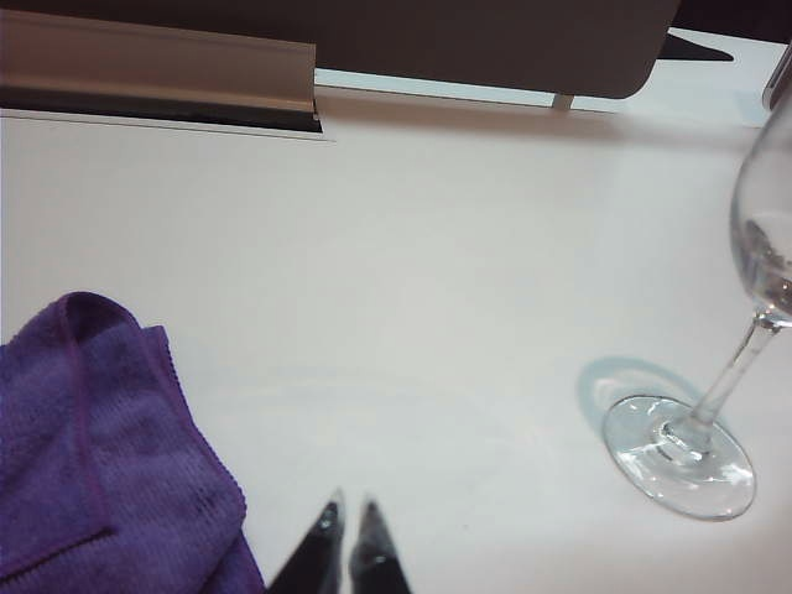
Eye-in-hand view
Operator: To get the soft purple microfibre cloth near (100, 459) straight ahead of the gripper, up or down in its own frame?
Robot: Go down.
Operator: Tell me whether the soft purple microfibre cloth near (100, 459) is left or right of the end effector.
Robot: The soft purple microfibre cloth near (100, 459)? left.
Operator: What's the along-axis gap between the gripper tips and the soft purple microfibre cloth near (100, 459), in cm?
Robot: Roughly 9.7 centimetres ahead of the tips.
